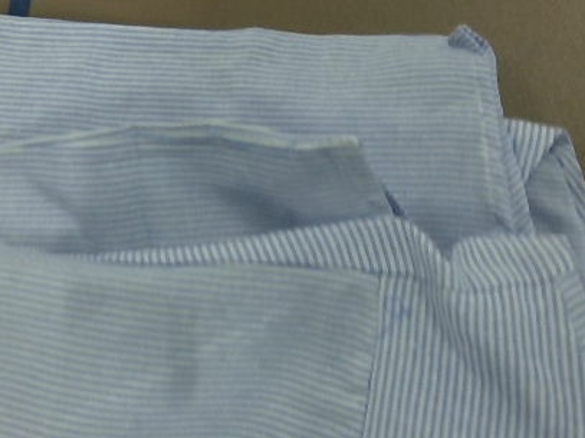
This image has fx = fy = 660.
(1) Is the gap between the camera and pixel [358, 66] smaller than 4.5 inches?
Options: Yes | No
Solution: No
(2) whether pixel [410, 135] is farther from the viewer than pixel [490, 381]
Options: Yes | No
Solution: Yes
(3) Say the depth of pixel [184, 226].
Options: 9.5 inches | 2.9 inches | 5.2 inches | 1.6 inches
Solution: 9.5 inches
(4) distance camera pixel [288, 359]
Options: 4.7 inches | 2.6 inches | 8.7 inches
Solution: 8.7 inches
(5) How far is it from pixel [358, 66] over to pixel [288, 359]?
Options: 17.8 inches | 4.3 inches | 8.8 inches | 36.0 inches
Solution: 4.3 inches
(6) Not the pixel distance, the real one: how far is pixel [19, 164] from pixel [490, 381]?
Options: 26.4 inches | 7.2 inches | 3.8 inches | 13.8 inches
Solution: 7.2 inches
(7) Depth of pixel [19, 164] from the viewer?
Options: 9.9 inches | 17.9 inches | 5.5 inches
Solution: 9.9 inches
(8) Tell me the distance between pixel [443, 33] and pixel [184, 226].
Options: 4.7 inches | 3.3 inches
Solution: 4.7 inches
